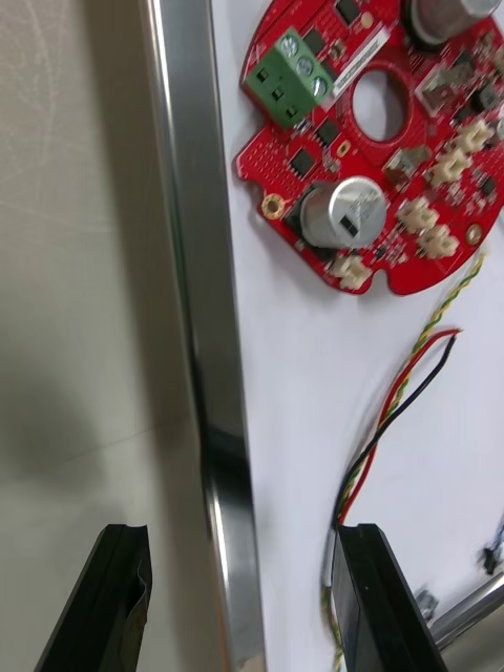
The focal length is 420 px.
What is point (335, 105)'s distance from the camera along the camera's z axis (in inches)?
4.35

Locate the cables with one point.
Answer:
(422, 387)

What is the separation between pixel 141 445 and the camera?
0.383 feet

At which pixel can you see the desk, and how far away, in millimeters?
(74, 261), 96 millimeters

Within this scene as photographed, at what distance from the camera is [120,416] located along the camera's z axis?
11.1cm

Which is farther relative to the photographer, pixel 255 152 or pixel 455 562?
pixel 455 562

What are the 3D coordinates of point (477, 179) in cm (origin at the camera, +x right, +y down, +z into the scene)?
(7.3, -4.9, 12.8)

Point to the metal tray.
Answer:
[194, 261]

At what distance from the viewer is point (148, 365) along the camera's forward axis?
111 millimetres

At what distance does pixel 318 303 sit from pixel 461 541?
0.598ft

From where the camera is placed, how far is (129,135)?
0.310 ft

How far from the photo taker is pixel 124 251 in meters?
0.101

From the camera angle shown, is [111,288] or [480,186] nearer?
[111,288]

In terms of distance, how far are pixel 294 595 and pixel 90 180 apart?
17.0cm

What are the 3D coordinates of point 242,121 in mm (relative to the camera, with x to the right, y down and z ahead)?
(0, -55, 105)

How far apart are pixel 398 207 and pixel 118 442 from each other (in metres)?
0.106

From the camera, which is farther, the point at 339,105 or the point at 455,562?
the point at 455,562

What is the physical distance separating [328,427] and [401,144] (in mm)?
95

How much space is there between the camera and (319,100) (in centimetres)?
10.1

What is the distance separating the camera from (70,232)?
3.70 inches

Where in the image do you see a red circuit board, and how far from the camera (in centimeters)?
[368,158], 11.8 centimeters
